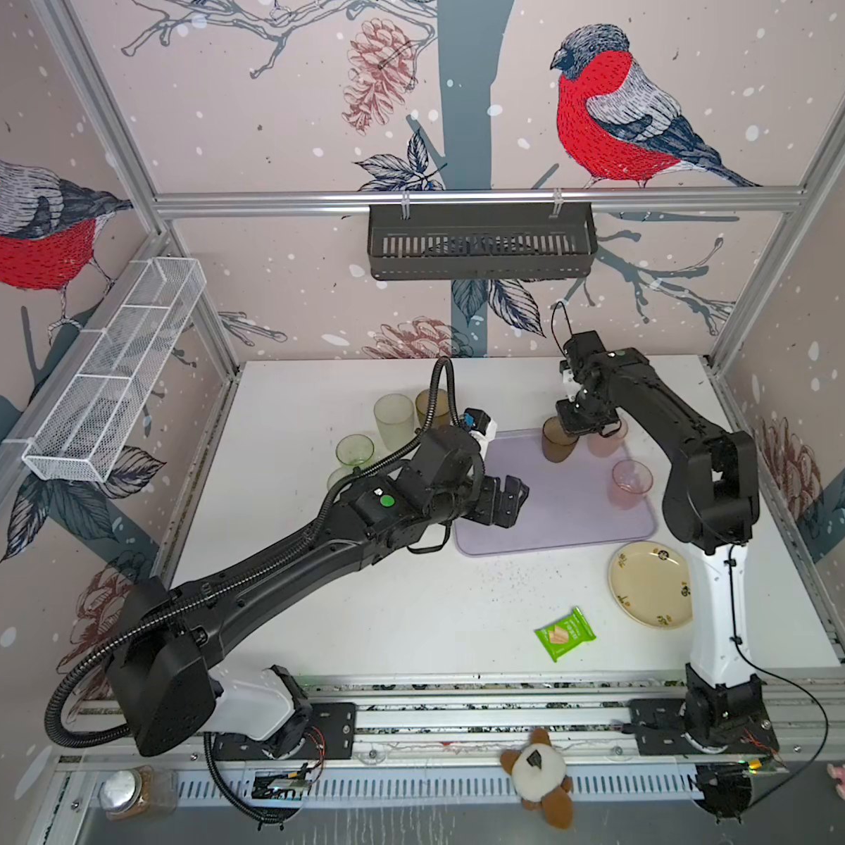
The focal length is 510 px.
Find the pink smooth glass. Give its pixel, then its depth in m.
(624, 491), 0.922 m
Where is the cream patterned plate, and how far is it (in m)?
(649, 581), 0.873 m
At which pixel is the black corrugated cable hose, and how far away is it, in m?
(417, 438), 0.586 m
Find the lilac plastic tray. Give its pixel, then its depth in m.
(569, 502), 0.985 m
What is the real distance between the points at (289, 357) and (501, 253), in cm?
56.7
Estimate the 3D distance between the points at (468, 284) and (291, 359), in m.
0.47
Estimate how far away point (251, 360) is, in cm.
124.1
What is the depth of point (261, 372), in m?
1.23
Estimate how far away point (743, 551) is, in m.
0.62
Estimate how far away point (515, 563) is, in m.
0.91
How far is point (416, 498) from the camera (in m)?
0.58
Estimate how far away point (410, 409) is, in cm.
101.4
